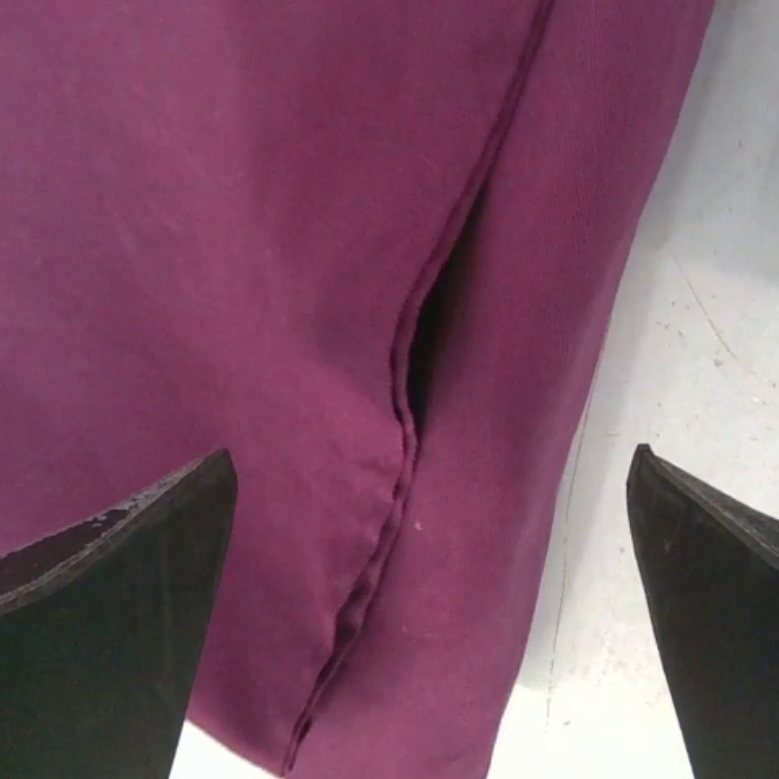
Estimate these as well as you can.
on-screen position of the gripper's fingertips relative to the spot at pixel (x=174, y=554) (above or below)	Above.
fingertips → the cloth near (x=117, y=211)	0.14 meters.
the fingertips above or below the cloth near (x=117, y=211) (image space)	Below.
